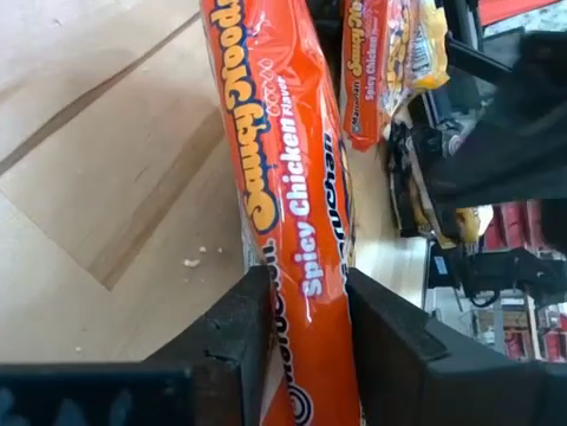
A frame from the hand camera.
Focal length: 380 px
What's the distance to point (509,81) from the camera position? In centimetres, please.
It's 17.0 cm away.
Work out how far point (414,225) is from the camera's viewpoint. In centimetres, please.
Around 35.9 cm.
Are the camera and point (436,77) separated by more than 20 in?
No
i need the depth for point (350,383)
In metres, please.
The depth is 0.084 m.
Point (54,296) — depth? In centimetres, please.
Looks like 10.1 cm.
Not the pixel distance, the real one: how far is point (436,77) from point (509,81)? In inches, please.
Around 6.6 in, point to point.
